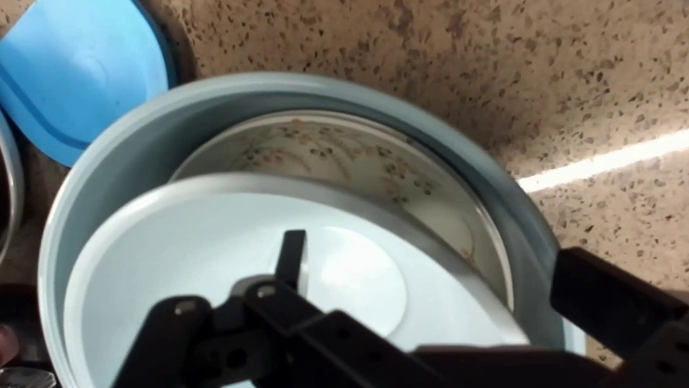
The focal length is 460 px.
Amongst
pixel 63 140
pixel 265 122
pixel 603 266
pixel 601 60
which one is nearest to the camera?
pixel 603 266

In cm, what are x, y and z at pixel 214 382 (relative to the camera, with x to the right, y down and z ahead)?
(-3.2, 4.7, 11.3)

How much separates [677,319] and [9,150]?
1.031 feet

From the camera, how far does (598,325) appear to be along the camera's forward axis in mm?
132

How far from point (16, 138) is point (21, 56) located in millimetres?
54

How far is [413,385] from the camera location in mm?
75

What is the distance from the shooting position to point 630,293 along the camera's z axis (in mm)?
120

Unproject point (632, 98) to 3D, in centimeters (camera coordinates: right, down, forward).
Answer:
(13.9, -4.6, 22.0)

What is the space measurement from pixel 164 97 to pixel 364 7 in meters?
0.114

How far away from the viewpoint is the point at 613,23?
0.700 ft

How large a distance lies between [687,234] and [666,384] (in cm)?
19.7

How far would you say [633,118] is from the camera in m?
0.222

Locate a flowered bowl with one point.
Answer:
[327,152]

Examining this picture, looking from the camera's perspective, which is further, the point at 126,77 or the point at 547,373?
the point at 126,77

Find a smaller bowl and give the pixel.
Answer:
(152, 247)

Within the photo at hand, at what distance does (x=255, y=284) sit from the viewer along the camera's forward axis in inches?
4.58

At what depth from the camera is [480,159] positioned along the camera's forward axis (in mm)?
156

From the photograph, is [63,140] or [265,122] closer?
[265,122]

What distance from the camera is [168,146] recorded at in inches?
8.15
